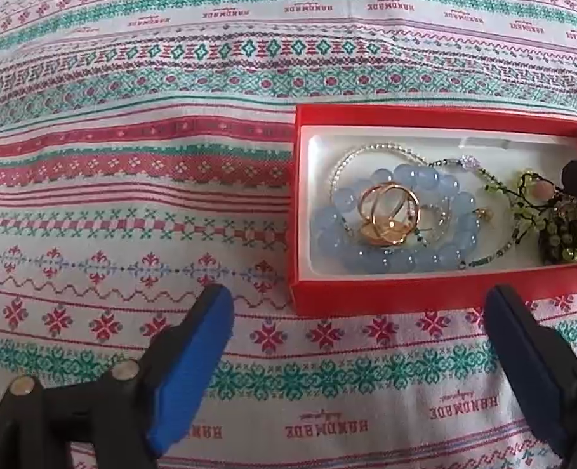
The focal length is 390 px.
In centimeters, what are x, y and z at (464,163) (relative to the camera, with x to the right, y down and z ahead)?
(9.3, -3.7, 19.0)

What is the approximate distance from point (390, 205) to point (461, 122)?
2.58 inches

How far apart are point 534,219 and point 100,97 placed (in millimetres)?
284

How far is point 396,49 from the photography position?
25.6 cm

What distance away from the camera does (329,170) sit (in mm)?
188

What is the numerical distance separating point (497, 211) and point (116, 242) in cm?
20.1

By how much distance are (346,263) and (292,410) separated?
7.8 cm

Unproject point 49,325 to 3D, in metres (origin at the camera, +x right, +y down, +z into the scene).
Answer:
(-0.127, 0.050, 0.175)

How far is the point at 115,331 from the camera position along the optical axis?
179mm

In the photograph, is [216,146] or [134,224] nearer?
[134,224]

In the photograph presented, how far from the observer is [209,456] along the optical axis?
0.161 metres

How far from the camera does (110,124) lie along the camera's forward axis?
24.0 cm

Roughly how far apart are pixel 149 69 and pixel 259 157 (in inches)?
4.08

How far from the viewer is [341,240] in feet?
0.562

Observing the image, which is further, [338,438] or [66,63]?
[66,63]

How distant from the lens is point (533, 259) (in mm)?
165

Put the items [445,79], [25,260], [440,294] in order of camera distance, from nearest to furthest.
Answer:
[440,294]
[25,260]
[445,79]

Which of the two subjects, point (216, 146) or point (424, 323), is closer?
point (424, 323)

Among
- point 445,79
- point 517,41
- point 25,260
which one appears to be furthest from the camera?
point 517,41

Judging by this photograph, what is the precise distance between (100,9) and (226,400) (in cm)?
34.4

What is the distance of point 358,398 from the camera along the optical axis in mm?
178

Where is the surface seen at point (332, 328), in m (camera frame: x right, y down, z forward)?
(0.021, 0.049, 0.197)

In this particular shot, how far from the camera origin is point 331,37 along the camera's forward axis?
0.857ft
